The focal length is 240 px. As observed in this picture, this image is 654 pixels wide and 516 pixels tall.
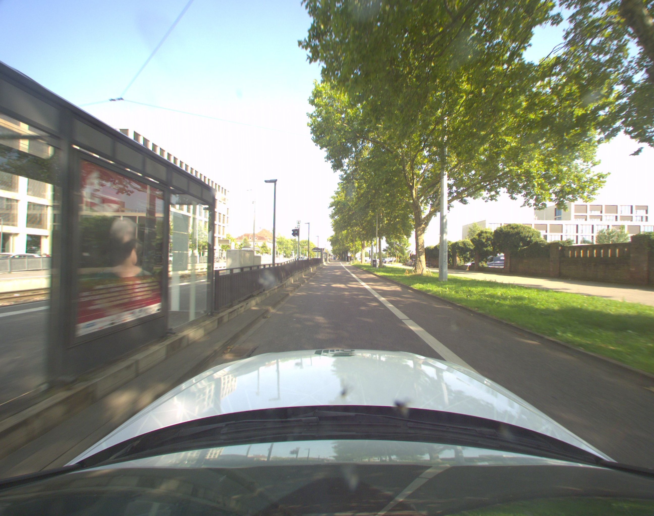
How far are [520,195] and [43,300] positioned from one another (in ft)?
86.4

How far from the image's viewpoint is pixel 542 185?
16.4 m

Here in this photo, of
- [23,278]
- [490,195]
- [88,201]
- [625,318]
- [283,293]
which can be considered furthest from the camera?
[88,201]

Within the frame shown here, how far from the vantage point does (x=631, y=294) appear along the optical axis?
9.55 metres

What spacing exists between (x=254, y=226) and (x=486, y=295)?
8253mm

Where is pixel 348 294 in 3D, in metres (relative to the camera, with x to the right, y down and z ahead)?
(0.68, 1.56, 10.12)

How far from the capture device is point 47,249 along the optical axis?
30373 mm

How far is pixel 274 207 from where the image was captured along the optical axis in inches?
428

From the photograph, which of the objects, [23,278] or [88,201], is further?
[88,201]

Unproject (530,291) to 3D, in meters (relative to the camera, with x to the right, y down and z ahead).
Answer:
(7.97, 1.40, 9.81)

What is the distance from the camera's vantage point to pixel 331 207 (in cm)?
3551

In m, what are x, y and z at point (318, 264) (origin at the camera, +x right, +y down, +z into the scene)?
(-2.02, 1.14, 37.26)

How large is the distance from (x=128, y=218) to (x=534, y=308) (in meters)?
54.2

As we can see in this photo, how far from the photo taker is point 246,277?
6832 millimetres

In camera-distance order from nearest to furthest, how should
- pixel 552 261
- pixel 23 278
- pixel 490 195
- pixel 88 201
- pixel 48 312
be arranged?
pixel 48 312 < pixel 23 278 < pixel 552 261 < pixel 490 195 < pixel 88 201

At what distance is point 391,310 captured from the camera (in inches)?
276

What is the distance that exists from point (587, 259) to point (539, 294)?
32.9 ft

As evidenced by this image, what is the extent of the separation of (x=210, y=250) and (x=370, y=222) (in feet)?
94.0

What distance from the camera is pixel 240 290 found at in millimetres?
6466

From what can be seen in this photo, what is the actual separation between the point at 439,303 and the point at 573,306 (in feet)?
11.0

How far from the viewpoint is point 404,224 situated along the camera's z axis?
105 ft

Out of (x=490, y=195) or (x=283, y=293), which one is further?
(x=490, y=195)

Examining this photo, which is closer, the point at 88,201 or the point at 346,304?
the point at 346,304
